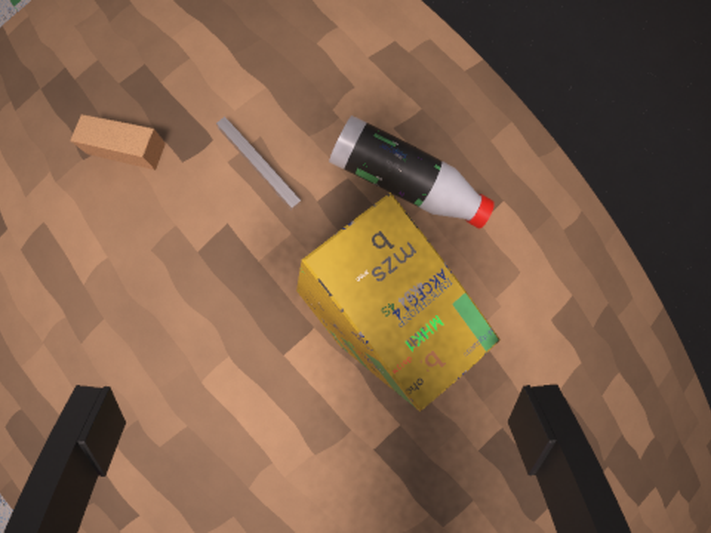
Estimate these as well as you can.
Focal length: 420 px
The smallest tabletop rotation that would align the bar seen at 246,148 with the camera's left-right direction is 48°.
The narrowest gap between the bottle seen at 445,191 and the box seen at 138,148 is 16.0 cm.
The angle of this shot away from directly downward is 10°.
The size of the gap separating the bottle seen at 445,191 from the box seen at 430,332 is 8.2 cm.
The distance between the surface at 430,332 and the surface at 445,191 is 24.3 cm.
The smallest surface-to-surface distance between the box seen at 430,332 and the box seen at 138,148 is 17.8 cm.
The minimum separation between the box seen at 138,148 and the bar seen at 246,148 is 5.4 cm.
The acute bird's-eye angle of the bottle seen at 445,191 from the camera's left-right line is 25°.
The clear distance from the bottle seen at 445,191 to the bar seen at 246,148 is 4.2 cm.
